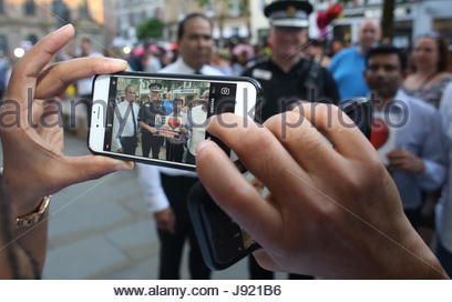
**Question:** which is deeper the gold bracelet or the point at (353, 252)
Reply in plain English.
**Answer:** Probably the gold bracelet.

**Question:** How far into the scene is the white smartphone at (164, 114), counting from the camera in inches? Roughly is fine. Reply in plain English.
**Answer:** That's 15 inches.

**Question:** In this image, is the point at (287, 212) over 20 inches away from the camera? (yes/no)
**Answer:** no

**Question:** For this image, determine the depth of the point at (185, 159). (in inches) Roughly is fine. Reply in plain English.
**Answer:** The point at (185, 159) sits about 14 inches away.

